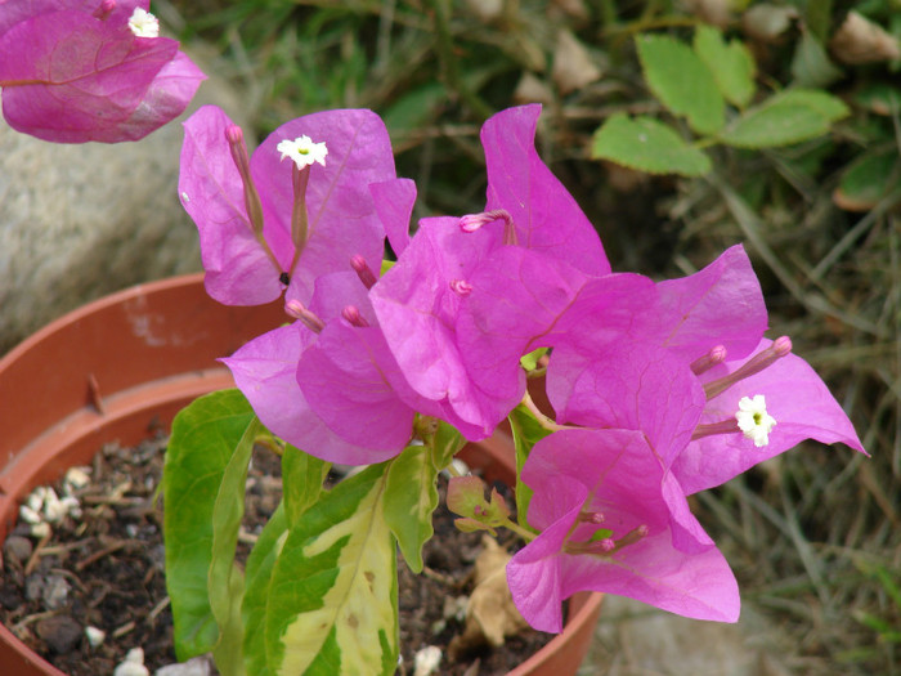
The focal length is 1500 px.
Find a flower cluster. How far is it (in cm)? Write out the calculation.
Pixel: (473, 343)
Edges: (184, 168), (859, 446)
Size in the image = √((859 - 184)² + (446 - 168)²) = 730 px
Physical size ≈ 13.6 cm
Depth = focal length · physical size / size in the image = 1500 · 13.6 / 730 = 27.9 cm
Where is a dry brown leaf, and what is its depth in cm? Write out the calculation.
Pixel: (489, 603)
Edges: (483, 644), (496, 541)
Size in the image = √((496 - 483)² + (644 - 541)²) = 104 px
Physical size ≈ 2.6 cm
Depth = focal length · physical size / size in the image = 1500 · 2.6 / 104 = 37.5 cm
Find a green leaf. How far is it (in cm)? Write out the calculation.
Pixel: (202, 511)
Edges: (187, 658), (215, 393)
Size in the image = √((215 - 187)² + (658 - 393)²) = 266 px
Physical size ≈ 5.8 cm
Depth = focal length · physical size / size in the image = 1500 · 5.8 / 266 = 32.7 cm
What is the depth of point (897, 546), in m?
0.524
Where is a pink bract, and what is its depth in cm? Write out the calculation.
Pixel: (626, 514)
Edges: (523, 480), (739, 604)
Size in the image = √((739 - 523)² + (604 - 480)²) = 249 px
Physical size ≈ 4.7 cm
Depth = focal length · physical size / size in the image = 1500 · 4.7 / 249 = 28.3 cm
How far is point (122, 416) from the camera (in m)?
0.416
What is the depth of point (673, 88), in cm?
50.4
